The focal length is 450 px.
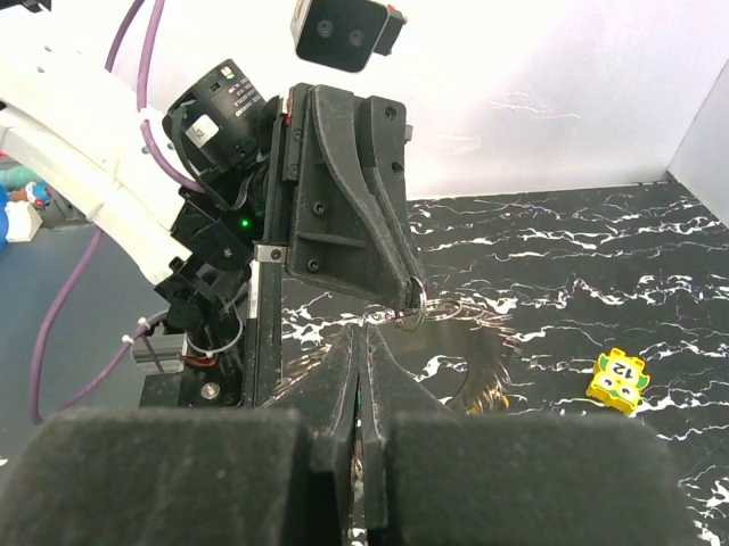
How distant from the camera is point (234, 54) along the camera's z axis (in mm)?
598

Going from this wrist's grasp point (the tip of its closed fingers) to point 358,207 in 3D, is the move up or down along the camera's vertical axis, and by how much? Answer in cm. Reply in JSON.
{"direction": "up", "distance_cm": 5.1}

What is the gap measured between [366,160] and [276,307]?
0.39 metres

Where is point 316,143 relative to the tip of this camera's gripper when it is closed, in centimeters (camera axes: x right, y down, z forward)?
(-2.3, -8.7, 7.5)

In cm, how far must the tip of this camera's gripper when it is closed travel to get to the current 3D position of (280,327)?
43.0

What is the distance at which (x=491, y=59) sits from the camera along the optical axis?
0.64 meters

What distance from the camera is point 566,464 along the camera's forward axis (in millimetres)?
31

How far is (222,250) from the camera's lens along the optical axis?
0.35 meters

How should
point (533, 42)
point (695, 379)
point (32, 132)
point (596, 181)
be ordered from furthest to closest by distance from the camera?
point (596, 181) > point (533, 42) > point (695, 379) > point (32, 132)

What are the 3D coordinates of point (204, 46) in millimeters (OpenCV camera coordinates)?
(-213, -307, 587)

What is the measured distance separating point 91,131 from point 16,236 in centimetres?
46.9

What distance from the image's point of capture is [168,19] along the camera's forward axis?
561mm

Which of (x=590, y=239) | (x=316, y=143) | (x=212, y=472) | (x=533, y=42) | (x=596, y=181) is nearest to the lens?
(x=212, y=472)

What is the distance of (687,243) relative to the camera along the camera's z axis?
2.218 ft

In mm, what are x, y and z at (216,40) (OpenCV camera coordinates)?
(-195, -313, 584)

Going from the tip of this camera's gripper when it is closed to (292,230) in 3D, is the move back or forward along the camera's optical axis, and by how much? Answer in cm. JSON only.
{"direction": "forward", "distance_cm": 8.6}

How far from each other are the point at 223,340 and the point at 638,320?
20.46 inches

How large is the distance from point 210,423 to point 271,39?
0.66m

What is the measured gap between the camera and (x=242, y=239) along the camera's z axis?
0.34m

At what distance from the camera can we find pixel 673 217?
71.9 cm

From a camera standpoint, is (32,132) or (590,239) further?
(590,239)

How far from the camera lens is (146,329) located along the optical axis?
554 mm

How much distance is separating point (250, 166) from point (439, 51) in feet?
1.45

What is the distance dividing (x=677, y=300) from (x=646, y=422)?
0.21m

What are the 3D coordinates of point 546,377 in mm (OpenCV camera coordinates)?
(210, 116, 516)

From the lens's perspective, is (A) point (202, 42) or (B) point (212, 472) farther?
(A) point (202, 42)

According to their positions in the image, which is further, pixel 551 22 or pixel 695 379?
pixel 551 22
